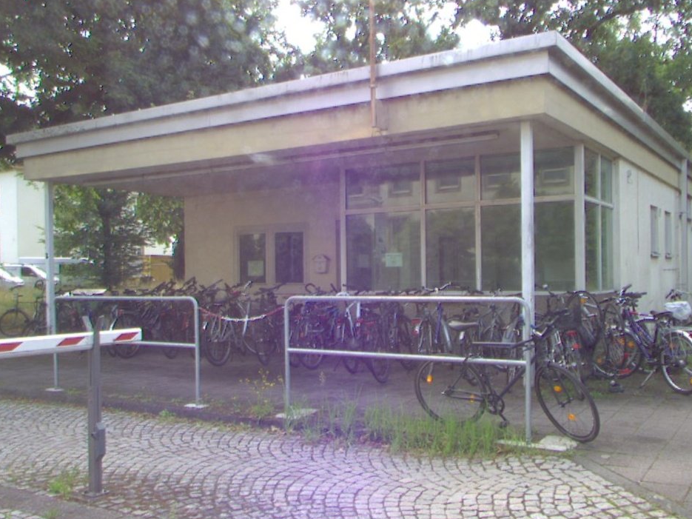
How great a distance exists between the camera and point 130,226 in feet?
151

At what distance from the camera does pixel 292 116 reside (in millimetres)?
9967

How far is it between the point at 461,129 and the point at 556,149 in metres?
1.98

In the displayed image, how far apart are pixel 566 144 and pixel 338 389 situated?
4.57 metres

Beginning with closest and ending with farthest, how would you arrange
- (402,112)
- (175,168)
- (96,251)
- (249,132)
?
(402,112) → (249,132) → (175,168) → (96,251)

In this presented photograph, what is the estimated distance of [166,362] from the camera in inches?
447

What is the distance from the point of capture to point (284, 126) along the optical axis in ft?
33.0

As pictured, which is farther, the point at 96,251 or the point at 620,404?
the point at 96,251

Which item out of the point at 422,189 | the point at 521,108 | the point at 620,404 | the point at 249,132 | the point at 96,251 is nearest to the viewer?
the point at 620,404

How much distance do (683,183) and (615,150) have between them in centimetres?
637

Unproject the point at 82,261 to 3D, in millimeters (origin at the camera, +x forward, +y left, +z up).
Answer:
(48744, 17841, -149)

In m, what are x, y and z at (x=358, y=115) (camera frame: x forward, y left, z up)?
(9.40, -0.15, 1.79)

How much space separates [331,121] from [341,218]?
4751mm

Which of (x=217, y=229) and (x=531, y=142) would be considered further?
(x=217, y=229)

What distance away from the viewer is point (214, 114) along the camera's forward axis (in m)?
10.6

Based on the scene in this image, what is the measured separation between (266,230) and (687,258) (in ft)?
30.4

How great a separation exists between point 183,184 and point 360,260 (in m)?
4.05

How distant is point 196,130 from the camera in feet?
35.7

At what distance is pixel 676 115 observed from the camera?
71.4 ft

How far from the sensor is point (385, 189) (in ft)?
37.9

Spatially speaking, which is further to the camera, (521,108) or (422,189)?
(422,189)

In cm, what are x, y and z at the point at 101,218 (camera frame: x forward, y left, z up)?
(4359, 1481, 240)

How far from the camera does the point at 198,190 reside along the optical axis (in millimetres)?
15103
